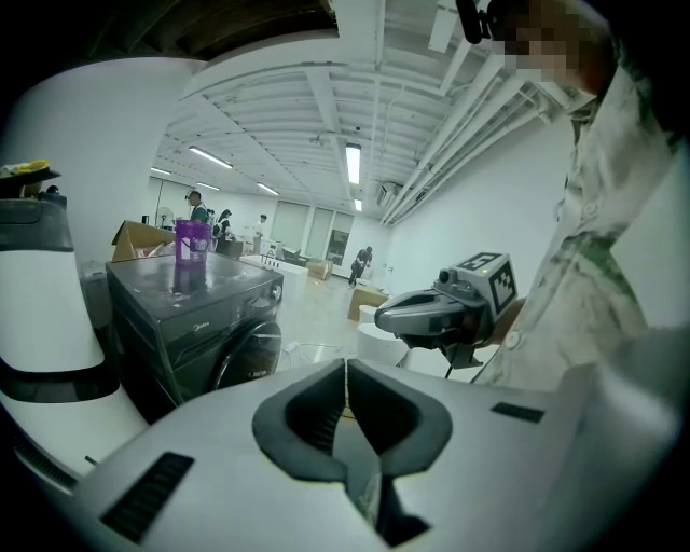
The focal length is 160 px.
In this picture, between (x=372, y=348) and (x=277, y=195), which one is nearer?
(x=372, y=348)

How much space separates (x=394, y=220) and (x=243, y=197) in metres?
5.104

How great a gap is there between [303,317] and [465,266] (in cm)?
288.7

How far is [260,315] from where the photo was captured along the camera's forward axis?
623 millimetres

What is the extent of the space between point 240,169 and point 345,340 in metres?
5.281

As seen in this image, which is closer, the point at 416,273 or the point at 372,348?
the point at 372,348

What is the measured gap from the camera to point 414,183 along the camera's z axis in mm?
2318

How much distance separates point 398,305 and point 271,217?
5597 millimetres

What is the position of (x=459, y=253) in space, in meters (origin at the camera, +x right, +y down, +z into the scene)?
(1.166, -0.240, 1.441)

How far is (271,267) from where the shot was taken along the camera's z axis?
319.2cm

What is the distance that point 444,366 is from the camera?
3.903 ft

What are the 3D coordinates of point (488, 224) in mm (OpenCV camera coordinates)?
(1190, -436, 1048)

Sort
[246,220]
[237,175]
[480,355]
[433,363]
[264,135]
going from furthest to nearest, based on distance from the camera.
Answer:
1. [246,220]
2. [237,175]
3. [264,135]
4. [433,363]
5. [480,355]

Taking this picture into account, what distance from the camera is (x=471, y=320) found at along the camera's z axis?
16.3 centimetres

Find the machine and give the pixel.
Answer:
(194,323)

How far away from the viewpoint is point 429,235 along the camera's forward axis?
2.314 meters

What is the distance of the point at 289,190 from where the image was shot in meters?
4.647

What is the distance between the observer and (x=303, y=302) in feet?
11.384
